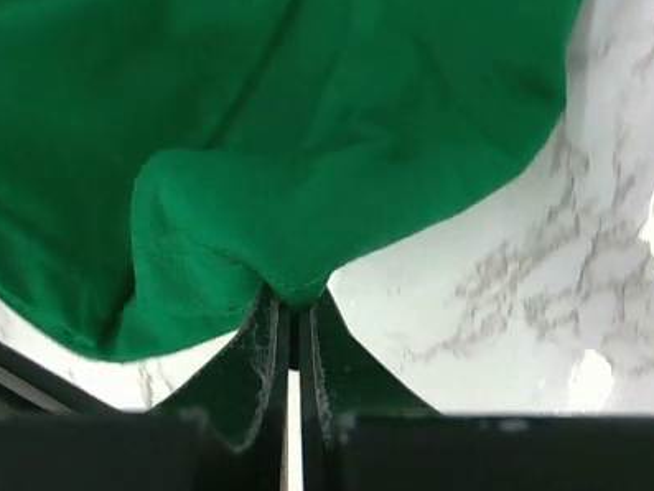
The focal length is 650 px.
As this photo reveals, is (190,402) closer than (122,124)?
Yes

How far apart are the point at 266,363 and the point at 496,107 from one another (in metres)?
0.16

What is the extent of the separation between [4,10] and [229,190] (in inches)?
5.07

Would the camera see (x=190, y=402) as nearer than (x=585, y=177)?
Yes

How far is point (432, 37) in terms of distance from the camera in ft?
0.75

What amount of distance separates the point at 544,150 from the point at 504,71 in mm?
32

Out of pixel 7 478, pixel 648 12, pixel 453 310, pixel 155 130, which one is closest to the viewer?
pixel 7 478

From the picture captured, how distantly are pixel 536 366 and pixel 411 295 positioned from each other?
5.4 centimetres

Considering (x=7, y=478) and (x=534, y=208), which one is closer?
(x=7, y=478)

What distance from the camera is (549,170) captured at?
232mm

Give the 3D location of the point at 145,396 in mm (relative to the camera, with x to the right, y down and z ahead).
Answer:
(-93, 77, 330)

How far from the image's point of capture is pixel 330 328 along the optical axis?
112 millimetres

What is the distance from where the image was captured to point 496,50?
222 millimetres

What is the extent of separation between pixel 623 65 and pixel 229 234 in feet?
0.50

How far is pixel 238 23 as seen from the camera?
24.6cm

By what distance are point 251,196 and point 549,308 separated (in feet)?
0.47

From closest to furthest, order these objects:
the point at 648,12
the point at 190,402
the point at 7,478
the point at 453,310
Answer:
the point at 7,478 < the point at 190,402 < the point at 648,12 < the point at 453,310

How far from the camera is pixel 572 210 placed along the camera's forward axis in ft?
0.76

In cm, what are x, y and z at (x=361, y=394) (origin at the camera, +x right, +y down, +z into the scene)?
(0.4, 1.9, 8.4)

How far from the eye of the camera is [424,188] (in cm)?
20.0

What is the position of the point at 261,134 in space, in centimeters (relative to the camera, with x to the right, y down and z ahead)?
(-2.6, -4.4, 25.3)

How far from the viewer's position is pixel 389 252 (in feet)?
0.86

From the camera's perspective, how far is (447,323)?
0.26m
